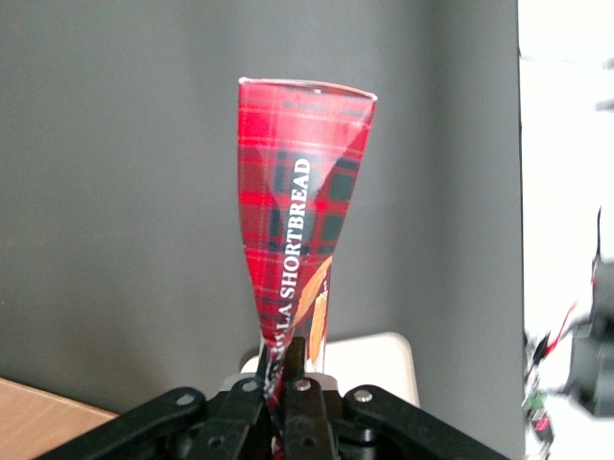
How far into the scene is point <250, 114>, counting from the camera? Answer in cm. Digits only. 10.5
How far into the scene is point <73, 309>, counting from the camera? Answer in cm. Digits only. 57.0
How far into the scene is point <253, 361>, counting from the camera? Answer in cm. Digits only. 57.9
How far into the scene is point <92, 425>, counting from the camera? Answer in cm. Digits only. 56.0
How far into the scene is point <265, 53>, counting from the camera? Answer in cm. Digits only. 52.0
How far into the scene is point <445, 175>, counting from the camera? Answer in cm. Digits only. 54.5
